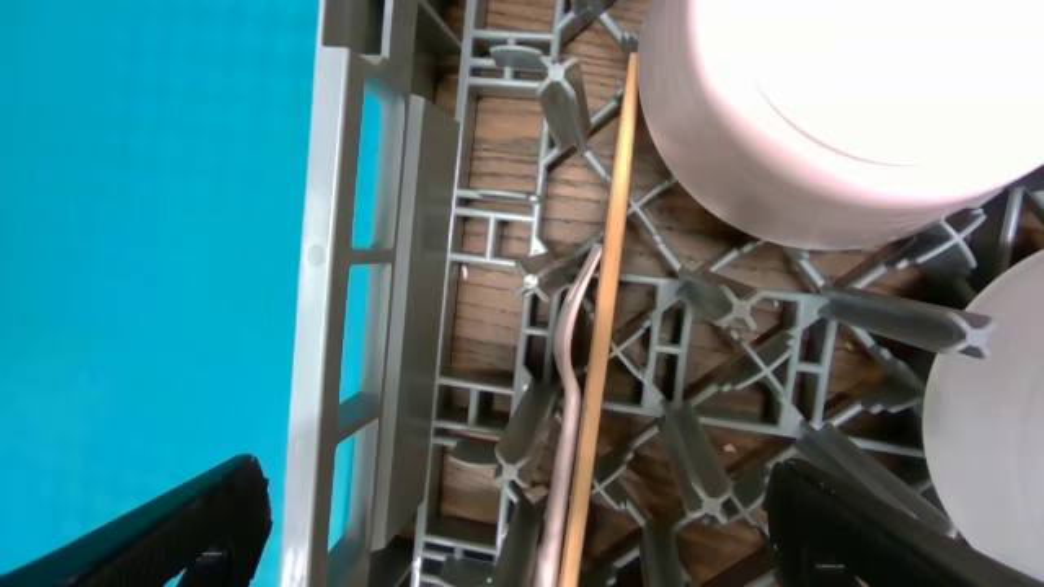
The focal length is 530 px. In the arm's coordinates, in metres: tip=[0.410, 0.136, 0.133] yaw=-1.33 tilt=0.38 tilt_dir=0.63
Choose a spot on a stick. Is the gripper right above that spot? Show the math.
Stick: at (607, 294)
Going straight down, the gripper lands at: (560, 364)
Error right in the picture: about 0.017 m
Error up in the picture: about 0.027 m
Picture right, in the arm's axes = (cos(yaw), sin(yaw)) = (cos(-1.33), sin(-1.33)) = (0.238, -0.971)
Picture up, in the arm's axes = (-sin(yaw), cos(yaw)) = (0.971, 0.238)
Move = error right * picture right + error up * picture up = 0.017 * (0.238, -0.971) + 0.027 * (0.971, 0.238) = (0.030, -0.010) m
New position = tip + move = (0.410, 0.136) + (0.030, -0.010) = (0.440, 0.126) m
Distance to move = sqrt(0.030^2 + (-0.010)^2) = 0.032 m
Lined up (within 0.02 m)? 0.032 >= 0.02, so no
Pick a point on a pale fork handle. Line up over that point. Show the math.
Pale fork handle: at (566, 432)
Going straight down, the gripper lands at: (560, 364)
Error right in the picture: about 0.004 m
Error up in the picture: about -0.023 m
Picture right, in the arm's axes = (cos(yaw), sin(yaw)) = (cos(-1.33), sin(-1.33)) = (0.238, -0.971)
Picture up, in the arm's axes = (-sin(yaw), cos(yaw)) = (0.971, 0.238)
Move = error right * picture right + error up * picture up = 0.004 * (0.238, -0.971) + (-0.023) * (0.971, 0.238) = (-0.021, -0.009) m
New position = tip + move = (0.410, 0.136) + (-0.021, -0.009) = (0.389, 0.127) m
Distance to move = sqrt((-0.021)^2 + (-0.009)^2) = 0.023 m
Already lined up (within 0.02 m)? 0.023 >= 0.02, so no
